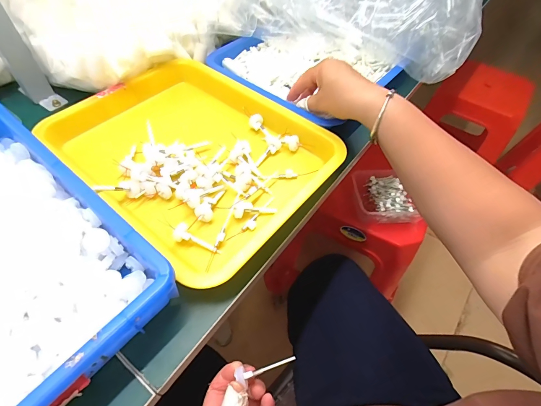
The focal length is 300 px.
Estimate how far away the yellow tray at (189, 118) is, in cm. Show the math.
Edges: (57, 112), (227, 280)
Physical span ≈ 31.8 cm
Span in the image = √((227 − 57)² + (280 − 112)²) = 239 px
Depth = focal length × physical span / span in the image = 300 × 31.8 / 239 = 39.9 cm
